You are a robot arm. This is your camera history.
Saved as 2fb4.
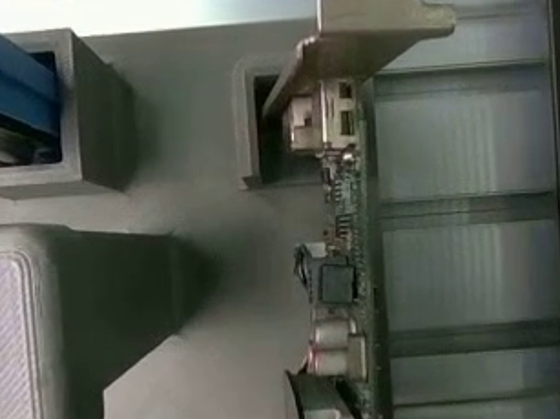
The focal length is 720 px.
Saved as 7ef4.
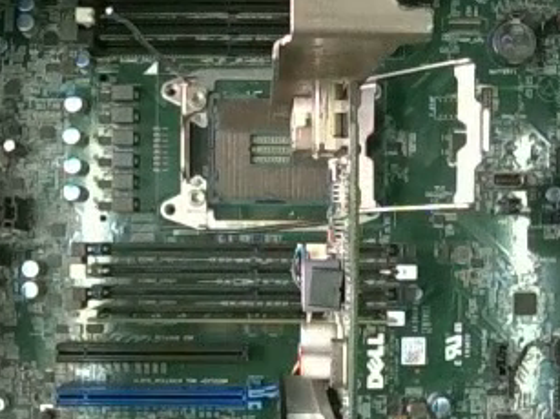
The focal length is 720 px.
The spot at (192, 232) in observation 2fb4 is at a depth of 220 millimeters.
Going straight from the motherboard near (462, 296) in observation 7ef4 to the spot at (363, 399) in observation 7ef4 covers 68 millimeters.
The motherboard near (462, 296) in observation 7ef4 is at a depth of 339 millimeters.
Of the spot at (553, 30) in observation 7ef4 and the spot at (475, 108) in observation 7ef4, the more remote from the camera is the spot at (553, 30) in observation 7ef4.
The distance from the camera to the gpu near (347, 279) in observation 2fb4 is 147 millimeters.
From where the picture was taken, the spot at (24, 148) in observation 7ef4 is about 342 millimeters away.
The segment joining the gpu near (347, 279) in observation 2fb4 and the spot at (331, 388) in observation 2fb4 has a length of 24 millimeters.
